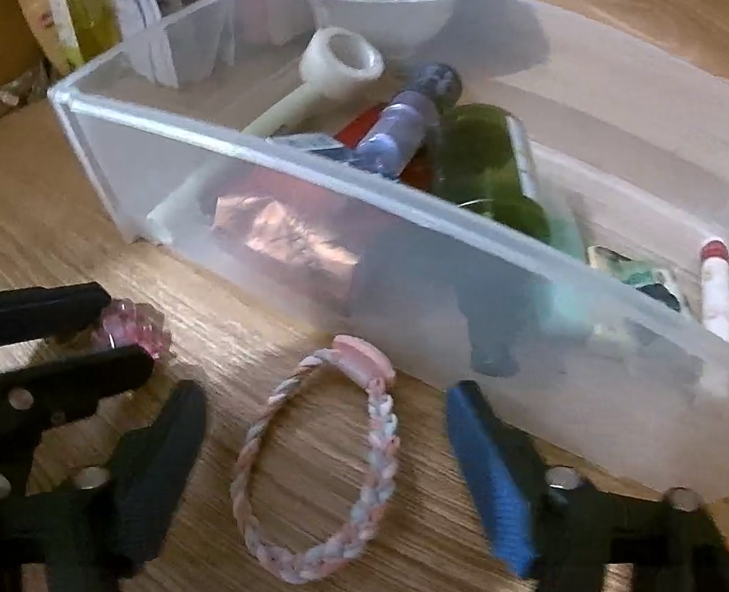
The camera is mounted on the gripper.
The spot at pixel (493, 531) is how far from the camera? 7.9 centimeters
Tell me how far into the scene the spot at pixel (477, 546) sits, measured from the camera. 11.0 centimeters
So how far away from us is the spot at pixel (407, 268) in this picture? 9.5 centimeters
